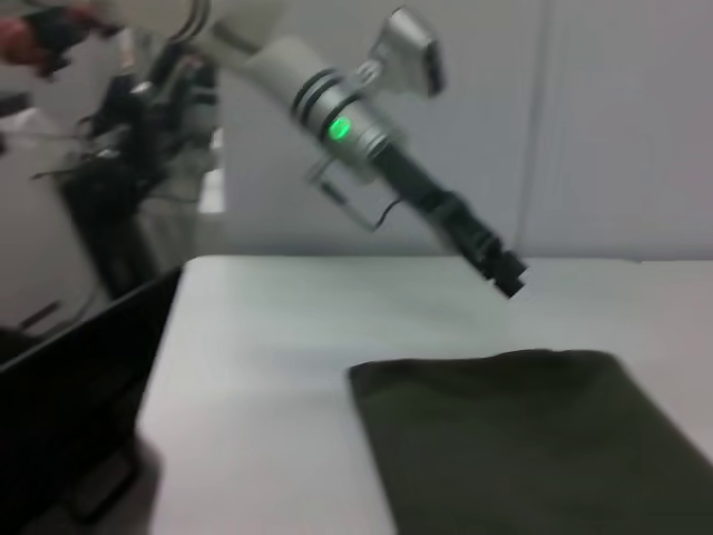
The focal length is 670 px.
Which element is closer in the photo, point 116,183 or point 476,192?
point 476,192

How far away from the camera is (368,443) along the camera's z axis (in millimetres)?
481

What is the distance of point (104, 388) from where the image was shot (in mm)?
709

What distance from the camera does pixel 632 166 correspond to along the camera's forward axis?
878 mm

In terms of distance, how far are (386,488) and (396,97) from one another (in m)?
0.526

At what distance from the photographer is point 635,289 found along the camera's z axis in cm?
81.8

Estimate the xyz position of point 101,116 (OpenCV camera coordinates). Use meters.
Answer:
(-0.618, -0.364, 1.610)

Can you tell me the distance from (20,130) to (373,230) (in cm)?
117.1

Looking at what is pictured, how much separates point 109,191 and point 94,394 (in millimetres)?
1077

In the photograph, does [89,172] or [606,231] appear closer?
[606,231]

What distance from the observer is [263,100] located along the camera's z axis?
2.670ft

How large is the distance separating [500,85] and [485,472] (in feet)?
1.715

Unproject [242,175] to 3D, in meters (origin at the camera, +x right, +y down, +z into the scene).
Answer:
(-0.153, -0.119, 0.852)

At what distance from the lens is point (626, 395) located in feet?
1.815

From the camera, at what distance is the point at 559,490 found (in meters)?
0.439

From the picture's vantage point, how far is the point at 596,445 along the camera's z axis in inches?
19.23

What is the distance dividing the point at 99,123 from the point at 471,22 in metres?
1.122

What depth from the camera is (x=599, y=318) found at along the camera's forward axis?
72.3 cm

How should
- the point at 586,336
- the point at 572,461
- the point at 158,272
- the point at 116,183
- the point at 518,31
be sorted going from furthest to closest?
the point at 158,272 > the point at 116,183 > the point at 518,31 > the point at 586,336 > the point at 572,461

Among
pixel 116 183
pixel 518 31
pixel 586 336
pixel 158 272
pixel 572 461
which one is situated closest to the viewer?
pixel 572 461

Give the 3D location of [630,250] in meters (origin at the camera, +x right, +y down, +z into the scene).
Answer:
(0.364, -0.027, 0.927)

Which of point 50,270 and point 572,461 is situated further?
point 50,270

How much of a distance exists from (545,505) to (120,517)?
0.464 metres
